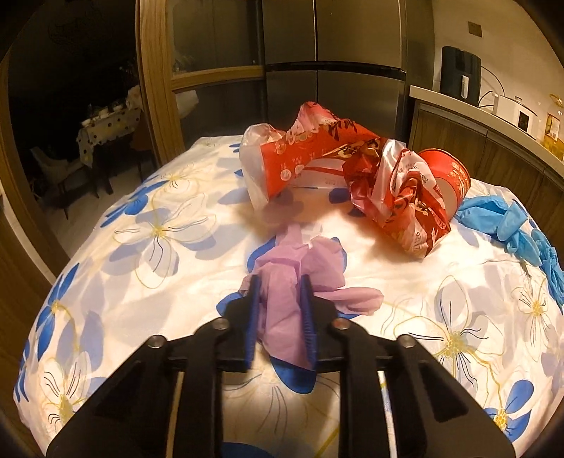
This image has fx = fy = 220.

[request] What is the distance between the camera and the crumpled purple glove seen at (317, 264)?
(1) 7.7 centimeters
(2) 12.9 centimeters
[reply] 2
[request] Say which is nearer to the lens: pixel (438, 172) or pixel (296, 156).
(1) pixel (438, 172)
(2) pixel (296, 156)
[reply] 2
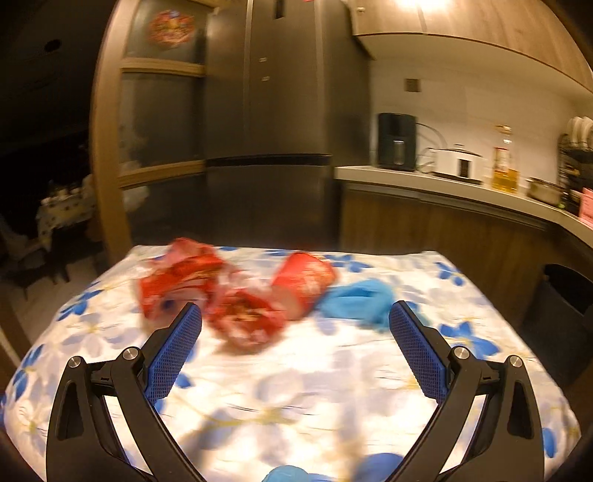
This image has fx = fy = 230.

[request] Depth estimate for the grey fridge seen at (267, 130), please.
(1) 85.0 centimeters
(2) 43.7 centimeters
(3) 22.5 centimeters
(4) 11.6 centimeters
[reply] 1
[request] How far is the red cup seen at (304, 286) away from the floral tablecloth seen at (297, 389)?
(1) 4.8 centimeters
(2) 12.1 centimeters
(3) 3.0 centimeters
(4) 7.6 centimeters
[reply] 2
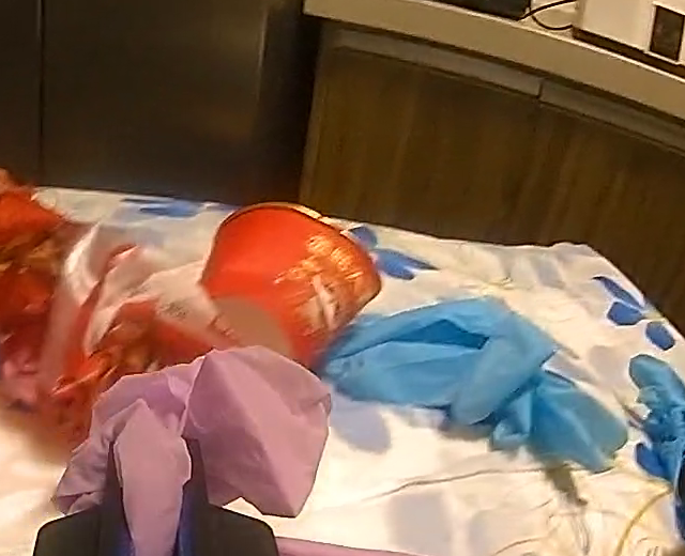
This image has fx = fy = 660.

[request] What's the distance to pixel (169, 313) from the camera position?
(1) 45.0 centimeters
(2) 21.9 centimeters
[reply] 2
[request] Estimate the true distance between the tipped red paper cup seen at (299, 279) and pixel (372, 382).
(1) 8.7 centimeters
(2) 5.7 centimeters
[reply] 2
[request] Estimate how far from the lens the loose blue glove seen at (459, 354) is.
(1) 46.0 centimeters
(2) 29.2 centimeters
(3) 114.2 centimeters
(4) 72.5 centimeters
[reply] 2
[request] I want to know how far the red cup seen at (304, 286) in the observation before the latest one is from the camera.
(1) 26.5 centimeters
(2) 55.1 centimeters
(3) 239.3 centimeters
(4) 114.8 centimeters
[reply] 1
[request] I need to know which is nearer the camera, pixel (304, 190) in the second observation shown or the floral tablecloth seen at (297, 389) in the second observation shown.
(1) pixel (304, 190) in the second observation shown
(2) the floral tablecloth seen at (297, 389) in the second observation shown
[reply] 2
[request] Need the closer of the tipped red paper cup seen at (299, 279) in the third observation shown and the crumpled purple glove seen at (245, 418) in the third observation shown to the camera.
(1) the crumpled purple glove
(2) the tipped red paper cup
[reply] 1
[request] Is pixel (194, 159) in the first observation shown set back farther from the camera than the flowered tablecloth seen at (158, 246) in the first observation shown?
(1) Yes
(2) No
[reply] 1
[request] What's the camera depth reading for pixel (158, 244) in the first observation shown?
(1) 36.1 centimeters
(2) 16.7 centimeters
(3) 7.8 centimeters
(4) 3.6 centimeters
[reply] 2
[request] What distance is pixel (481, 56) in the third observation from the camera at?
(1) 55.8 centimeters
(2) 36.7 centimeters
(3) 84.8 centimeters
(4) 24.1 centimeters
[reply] 3
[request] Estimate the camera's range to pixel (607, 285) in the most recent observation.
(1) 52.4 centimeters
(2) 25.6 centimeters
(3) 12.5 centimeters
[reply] 1
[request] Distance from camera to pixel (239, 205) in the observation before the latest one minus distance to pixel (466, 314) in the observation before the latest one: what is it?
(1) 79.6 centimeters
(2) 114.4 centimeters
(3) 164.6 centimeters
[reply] 1
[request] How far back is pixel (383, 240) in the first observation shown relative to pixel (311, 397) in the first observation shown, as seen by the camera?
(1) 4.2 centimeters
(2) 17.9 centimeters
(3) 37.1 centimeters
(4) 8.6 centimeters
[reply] 4
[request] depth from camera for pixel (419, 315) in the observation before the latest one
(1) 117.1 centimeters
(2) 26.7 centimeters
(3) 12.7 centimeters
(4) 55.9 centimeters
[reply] 2
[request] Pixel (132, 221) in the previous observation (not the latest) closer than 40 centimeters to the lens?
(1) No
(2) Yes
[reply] 1
